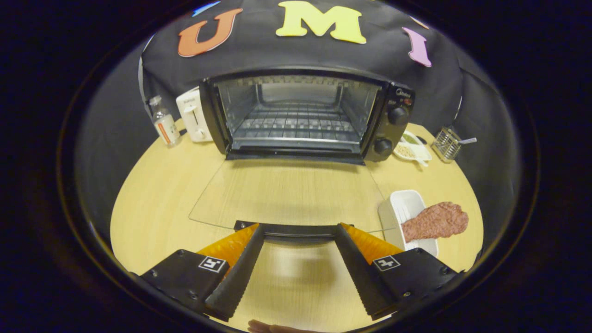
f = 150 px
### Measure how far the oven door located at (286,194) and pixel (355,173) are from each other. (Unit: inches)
5.5 inches.

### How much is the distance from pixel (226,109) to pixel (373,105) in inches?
9.6 inches.

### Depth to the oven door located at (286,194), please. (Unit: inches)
9.4 inches.

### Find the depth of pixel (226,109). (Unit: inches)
8.4 inches.

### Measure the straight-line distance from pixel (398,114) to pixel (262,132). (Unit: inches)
10.0 inches.

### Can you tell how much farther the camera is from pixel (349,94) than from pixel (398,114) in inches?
4.5 inches.

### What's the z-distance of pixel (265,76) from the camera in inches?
6.4 inches.

